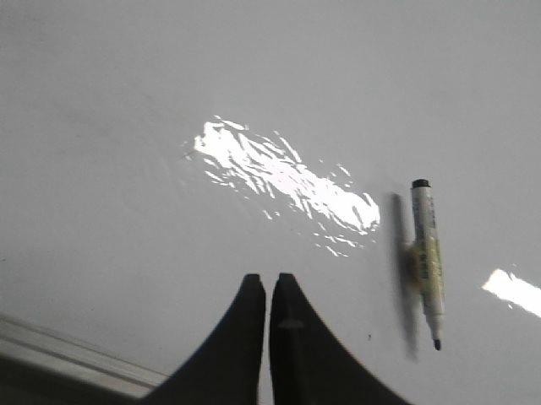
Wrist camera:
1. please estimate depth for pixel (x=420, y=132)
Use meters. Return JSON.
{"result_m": 0.395}
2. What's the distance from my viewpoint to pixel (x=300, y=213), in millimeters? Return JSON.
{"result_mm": 319}
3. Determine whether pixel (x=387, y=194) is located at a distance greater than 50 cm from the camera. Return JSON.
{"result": false}
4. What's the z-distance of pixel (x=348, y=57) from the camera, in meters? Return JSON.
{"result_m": 0.389}
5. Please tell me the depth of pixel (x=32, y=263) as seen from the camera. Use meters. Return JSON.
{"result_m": 0.241}
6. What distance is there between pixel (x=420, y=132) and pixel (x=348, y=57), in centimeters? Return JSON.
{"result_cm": 9.8}
